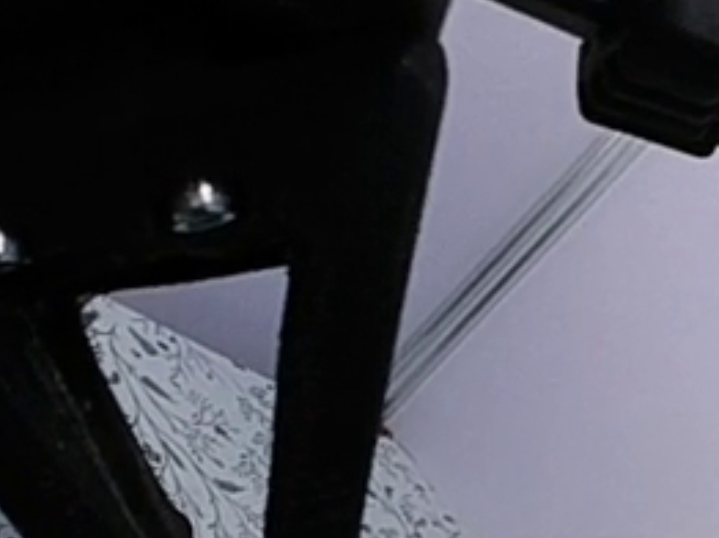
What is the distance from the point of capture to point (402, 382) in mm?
1005

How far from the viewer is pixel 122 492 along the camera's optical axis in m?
0.10

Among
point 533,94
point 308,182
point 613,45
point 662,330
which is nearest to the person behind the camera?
point 308,182

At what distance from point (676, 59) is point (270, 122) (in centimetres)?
4.9

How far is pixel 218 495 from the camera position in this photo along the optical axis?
597mm

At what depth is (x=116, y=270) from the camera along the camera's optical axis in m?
0.09

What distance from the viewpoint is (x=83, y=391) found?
0.10m

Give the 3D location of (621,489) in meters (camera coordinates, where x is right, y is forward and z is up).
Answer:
(0.231, 0.783, -0.192)

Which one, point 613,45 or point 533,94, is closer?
point 613,45

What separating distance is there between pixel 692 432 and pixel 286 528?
2.433 feet

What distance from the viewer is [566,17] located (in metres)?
0.11

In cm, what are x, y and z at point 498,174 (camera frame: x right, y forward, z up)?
(13.7, 93.0, 9.6)

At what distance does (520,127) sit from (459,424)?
306 millimetres

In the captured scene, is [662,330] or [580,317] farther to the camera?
[580,317]

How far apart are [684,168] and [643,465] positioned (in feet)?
1.02

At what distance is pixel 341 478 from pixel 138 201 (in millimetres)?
33

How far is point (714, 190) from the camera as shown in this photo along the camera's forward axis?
86.4cm

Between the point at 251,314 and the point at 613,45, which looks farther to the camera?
the point at 251,314

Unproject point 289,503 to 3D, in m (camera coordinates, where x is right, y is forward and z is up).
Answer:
(-0.007, 0.092, -0.023)

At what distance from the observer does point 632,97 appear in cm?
11.1

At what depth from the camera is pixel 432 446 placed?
952 mm

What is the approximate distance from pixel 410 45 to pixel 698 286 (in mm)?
809

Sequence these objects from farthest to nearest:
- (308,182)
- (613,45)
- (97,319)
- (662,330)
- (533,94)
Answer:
1. (533,94)
2. (662,330)
3. (97,319)
4. (613,45)
5. (308,182)
